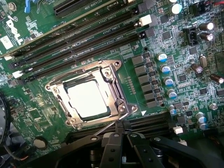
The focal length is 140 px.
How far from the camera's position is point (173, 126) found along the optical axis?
143 millimetres

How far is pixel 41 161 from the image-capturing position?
7.4 centimetres

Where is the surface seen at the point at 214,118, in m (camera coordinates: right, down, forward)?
(0.116, 0.037, 0.154)

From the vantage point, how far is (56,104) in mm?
185

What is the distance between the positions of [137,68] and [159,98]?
0.04 metres

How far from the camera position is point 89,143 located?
0.308 ft

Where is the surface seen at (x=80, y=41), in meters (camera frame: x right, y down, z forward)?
(-0.033, -0.046, 0.144)

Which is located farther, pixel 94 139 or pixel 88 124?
pixel 88 124

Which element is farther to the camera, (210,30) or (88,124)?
(88,124)

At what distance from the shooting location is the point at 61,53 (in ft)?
0.50

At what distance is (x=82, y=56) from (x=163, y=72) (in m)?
0.09

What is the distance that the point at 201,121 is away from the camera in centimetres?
14.7

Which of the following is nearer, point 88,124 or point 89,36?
point 89,36

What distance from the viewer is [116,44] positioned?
139mm

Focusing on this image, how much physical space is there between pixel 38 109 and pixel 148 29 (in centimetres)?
17.7

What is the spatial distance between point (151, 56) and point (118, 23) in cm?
4.5

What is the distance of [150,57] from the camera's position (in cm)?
14.0
